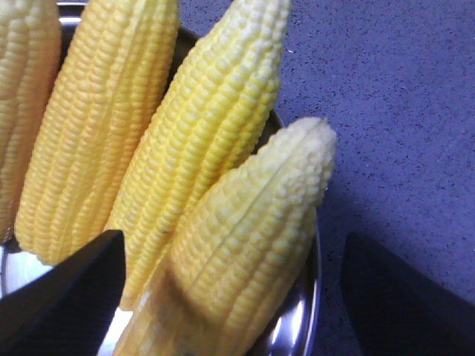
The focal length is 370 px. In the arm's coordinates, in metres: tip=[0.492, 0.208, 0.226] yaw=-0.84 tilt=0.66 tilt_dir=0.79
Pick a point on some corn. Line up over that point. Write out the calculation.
Corn: at (245, 245)
Spot straight below the gripper: (238, 258)
Offset right in the image ≈ 0.002 m
Offset up in the image ≈ 0.004 m
Image right, in the arm's axes = (cos(yaw), sin(yaw)) = (cos(-0.84), sin(-0.84)) = (0.667, -0.745)
Image up, in the arm's axes = (-sin(yaw), cos(yaw)) = (0.745, 0.667)
Move = offset right · image right + offset up · image up = 0.002 · (0.667, -0.745) + 0.004 · (0.745, 0.667) = (0.004, 0.001) m
Target = tip + move = (0.492, 0.208) + (0.004, 0.001) = (0.496, 0.209) m
Distance to move = √(0.004² + 0.001²) = 0.004 m
Lined up before the move (within 0.02 m)? 0.004 < 0.02, so yes
